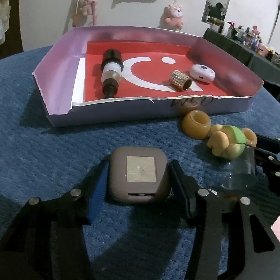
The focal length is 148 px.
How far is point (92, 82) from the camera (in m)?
0.212
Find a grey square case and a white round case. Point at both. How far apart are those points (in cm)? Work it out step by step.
Grey square case: at (138, 173), depth ≈ 10.7 cm
White round case: at (202, 73), depth ≈ 24.4 cm
Offset in the image plane ≈ 18.0 cm
Depth offset = 24.4 − 10.7 = 13.7 cm
Straight-line distance = √(offset in the image plane² + depth offset²) = √(18.0² + 13.7²) = 22.6 cm
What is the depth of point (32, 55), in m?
0.290
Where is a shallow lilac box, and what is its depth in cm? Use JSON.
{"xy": [60, 118], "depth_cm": 12.9}
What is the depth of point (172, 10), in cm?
95.9
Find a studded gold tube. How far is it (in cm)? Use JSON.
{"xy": [181, 81], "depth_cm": 21.3}
